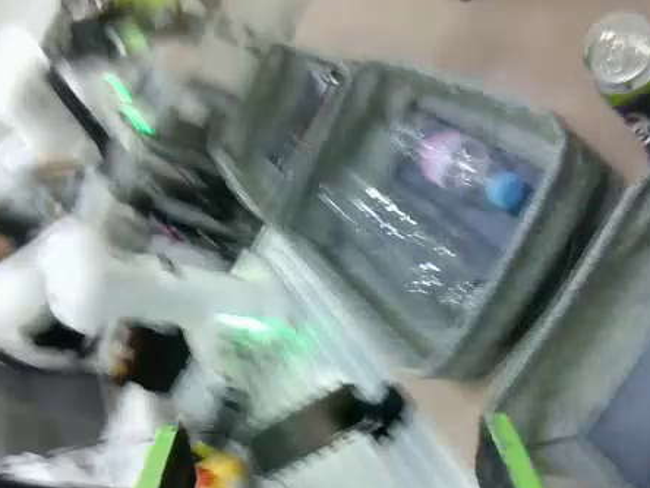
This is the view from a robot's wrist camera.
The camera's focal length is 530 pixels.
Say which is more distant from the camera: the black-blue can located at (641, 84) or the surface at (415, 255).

the surface at (415, 255)

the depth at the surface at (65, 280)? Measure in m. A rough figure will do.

0.75 m

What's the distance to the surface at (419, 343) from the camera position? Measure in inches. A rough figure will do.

18 in

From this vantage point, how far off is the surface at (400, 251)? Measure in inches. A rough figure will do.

21 in

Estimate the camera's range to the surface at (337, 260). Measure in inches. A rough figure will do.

23 in

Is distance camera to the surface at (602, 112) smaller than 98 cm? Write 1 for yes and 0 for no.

1

